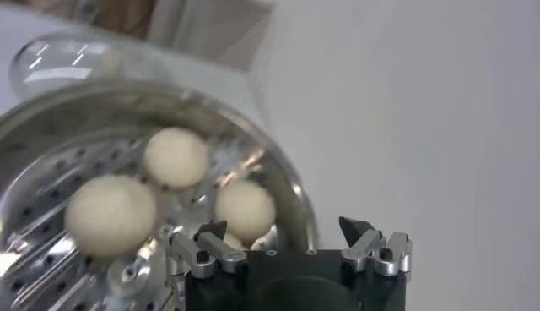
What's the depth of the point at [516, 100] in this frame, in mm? 362 millimetres
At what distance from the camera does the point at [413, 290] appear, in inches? 17.2 inches
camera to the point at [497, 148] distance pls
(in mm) 373 millimetres
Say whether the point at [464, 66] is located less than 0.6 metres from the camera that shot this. yes
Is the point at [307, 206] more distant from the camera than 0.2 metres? yes
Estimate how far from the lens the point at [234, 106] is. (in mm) 740 millimetres
